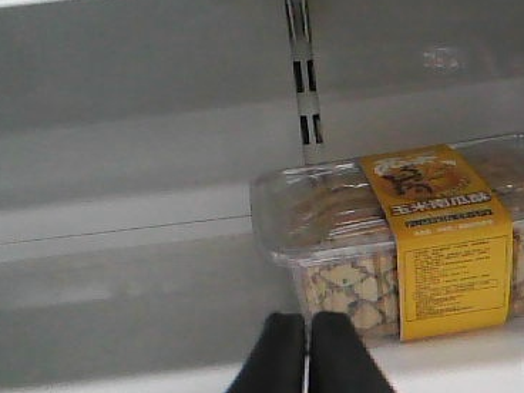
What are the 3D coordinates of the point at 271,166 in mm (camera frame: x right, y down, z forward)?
(9, -28, 647)

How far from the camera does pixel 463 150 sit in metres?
0.540

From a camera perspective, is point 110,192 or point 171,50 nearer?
point 171,50

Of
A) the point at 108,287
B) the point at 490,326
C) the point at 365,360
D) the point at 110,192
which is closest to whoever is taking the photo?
the point at 365,360

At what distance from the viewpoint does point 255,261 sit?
619mm

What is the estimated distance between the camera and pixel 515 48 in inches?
23.04

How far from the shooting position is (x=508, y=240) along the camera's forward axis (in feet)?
1.413

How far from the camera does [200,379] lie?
48.4cm

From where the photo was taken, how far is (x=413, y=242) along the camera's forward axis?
42.8cm

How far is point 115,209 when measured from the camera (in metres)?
0.675

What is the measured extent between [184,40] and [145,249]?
20.0 cm

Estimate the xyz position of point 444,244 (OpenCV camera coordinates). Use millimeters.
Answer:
(113, 30, 429)

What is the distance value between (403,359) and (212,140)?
274mm

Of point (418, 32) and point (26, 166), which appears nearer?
point (418, 32)

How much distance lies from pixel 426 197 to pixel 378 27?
0.187m

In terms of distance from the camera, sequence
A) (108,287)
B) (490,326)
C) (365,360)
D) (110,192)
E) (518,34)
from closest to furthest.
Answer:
(365,360)
(490,326)
(518,34)
(108,287)
(110,192)

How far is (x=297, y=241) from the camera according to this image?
18.10 inches

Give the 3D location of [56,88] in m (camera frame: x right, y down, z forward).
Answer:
(-0.178, -0.094, 0.627)

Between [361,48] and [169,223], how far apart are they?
0.798 ft

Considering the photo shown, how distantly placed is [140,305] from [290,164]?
18.3 cm

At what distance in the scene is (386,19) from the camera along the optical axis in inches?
22.90

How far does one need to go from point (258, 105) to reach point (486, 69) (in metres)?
0.200
